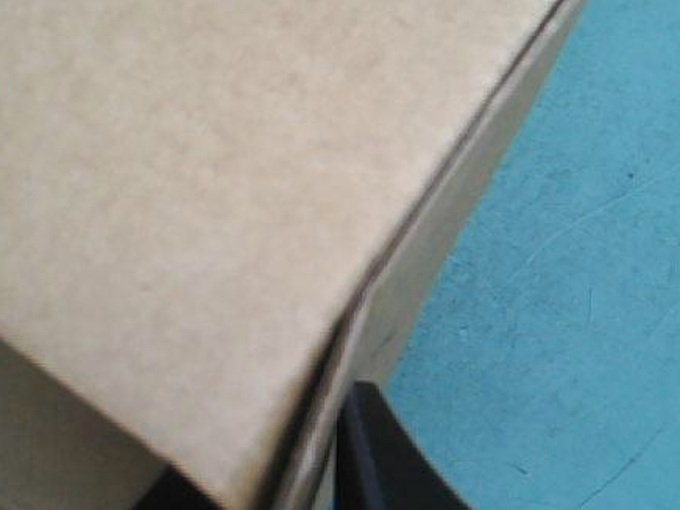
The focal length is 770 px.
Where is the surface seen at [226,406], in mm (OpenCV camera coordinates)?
(-13, 17, 88)

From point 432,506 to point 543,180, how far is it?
0.23 m

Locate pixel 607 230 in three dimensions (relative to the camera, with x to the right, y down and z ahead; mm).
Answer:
(100, -10, 299)

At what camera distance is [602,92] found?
0.32 meters

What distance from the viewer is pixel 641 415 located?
0.28 metres

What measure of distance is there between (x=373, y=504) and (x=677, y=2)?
0.32 metres

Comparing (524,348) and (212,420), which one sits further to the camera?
(524,348)

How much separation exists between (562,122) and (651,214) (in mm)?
48

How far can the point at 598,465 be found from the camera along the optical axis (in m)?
0.27

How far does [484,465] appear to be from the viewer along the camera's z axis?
0.27m

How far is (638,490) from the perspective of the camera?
0.27 m

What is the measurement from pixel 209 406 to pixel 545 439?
20.6cm

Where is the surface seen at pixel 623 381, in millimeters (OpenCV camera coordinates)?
(98, 44, 280)

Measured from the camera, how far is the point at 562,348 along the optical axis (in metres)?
0.28

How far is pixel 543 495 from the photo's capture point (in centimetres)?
26.4

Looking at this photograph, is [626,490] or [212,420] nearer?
[212,420]

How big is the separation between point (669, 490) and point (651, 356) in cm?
4.5

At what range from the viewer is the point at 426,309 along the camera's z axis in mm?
283

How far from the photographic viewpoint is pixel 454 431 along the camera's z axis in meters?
0.27

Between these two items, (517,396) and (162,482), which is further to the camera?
(517,396)

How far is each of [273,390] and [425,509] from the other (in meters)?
0.02
